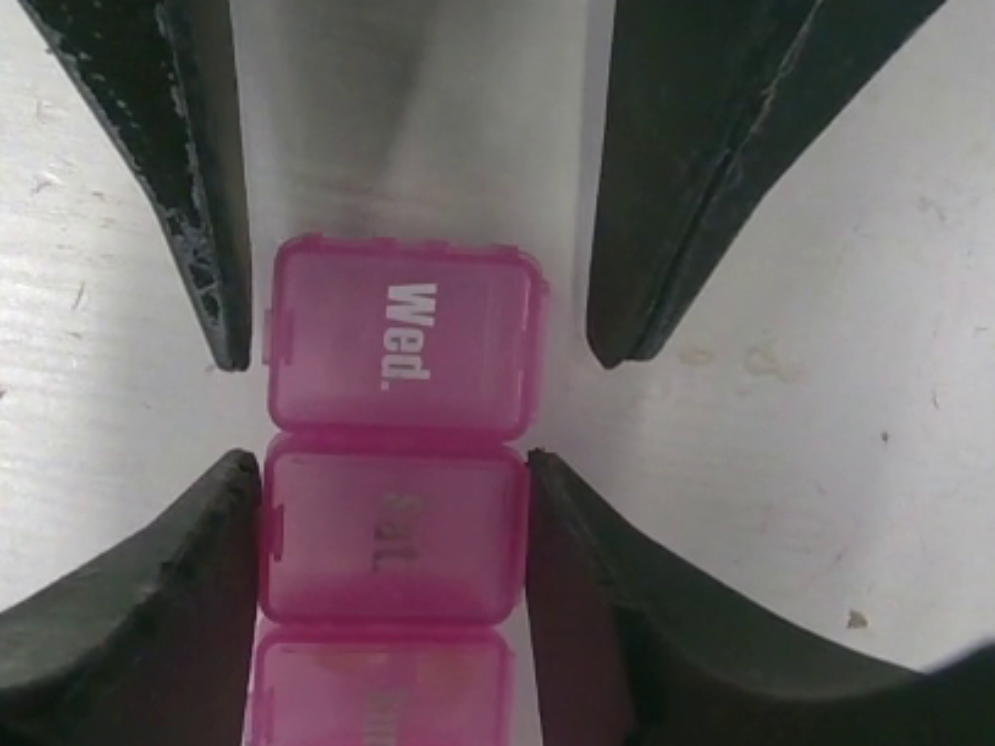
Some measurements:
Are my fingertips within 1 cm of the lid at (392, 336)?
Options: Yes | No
No
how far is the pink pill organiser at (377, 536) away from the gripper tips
13 mm
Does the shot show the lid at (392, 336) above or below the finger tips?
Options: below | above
above
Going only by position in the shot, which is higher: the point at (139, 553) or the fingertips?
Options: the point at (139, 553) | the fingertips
the fingertips
